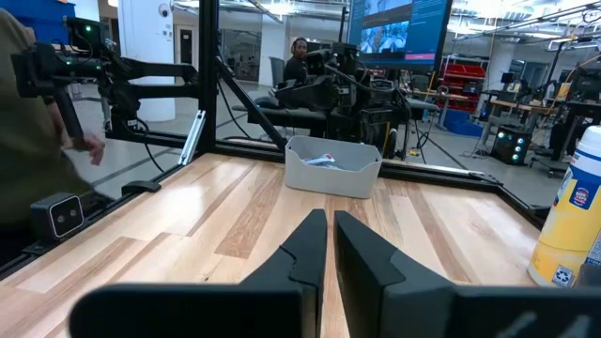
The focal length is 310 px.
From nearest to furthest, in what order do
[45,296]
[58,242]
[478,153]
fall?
1. [45,296]
2. [58,242]
3. [478,153]

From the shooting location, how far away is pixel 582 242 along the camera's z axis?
35.4 centimetres

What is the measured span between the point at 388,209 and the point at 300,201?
169 millimetres

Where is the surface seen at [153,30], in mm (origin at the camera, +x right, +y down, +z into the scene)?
(-1633, -1547, 3350)

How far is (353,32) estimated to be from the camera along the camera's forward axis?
147.6 centimetres

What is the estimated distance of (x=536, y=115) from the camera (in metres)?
3.584

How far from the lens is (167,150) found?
759mm

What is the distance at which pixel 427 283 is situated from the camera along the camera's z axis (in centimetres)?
5.9

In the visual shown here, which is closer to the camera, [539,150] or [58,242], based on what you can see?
[58,242]

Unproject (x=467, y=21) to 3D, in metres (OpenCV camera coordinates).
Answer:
(2.489, -2.237, 4.531)

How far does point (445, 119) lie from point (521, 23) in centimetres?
170.1

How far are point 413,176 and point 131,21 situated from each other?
365.7 cm

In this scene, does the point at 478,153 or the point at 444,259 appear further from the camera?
the point at 478,153

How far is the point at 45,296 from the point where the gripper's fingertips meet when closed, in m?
0.338

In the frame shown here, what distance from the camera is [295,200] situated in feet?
1.895

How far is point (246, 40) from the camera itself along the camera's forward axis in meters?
4.391

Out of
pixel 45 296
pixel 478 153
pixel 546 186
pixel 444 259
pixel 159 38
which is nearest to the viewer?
pixel 45 296

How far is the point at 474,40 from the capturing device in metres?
4.649

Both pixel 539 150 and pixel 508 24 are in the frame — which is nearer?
pixel 539 150

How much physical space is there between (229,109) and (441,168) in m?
0.590

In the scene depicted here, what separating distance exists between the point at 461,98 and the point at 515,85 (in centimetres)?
73.3

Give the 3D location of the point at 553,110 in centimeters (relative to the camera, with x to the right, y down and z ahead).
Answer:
(282.9, -67.2, 338.3)

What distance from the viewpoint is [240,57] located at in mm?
4450

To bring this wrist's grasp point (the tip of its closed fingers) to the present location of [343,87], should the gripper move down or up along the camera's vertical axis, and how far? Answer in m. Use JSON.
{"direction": "up", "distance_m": 0.175}

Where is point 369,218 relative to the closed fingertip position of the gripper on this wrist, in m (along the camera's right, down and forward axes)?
(0.110, 0.066, 0.427)

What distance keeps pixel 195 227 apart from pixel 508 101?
4.674m

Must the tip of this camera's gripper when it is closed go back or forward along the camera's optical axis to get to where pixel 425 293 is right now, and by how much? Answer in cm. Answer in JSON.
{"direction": "back", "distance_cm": 6.6}
